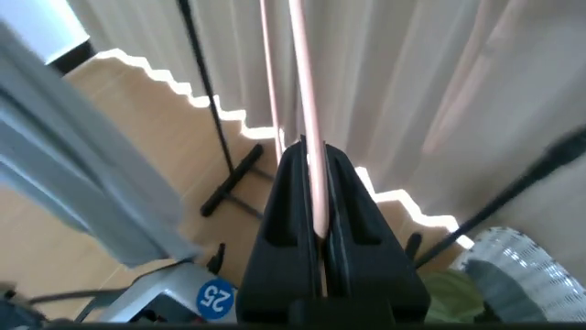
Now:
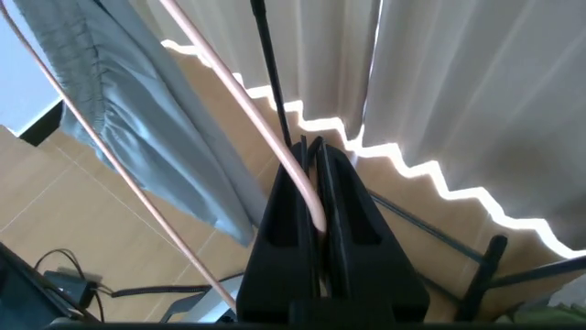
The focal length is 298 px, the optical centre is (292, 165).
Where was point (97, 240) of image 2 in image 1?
[17, 245]
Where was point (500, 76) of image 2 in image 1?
[400, 84]
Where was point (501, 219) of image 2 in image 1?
[418, 217]
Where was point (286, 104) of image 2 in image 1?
[228, 112]
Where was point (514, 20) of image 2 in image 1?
[401, 35]
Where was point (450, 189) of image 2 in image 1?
[376, 191]
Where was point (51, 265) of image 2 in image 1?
out of view
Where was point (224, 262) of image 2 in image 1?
[157, 263]
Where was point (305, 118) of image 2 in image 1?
[248, 126]
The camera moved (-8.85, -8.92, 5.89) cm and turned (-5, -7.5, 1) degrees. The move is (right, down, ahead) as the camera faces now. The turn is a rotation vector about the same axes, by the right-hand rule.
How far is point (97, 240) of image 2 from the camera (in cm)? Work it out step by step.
Match in image 1: (17, 245)
Lens distortion: too large to triangulate
Depth ~ 117.4 cm
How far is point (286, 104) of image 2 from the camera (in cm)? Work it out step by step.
Match in image 1: (228, 112)
Lens distortion: small
Corrected for the turn = (228, 112) rotated by (5, 7.5, -1) degrees = (266, 87)
Shift in x = 266 - 286 = -20 px
Pixels from centre = 266 - 292 = -26 px
Depth = (focal length * move right - pixels from centre * move ahead) / shift = (298 * (-8.85) - (-26) * 5.89) / (-20) = (-2637.3 - (-153.14)) / (-20) = -2484.16 / (-20) = 124.2 cm
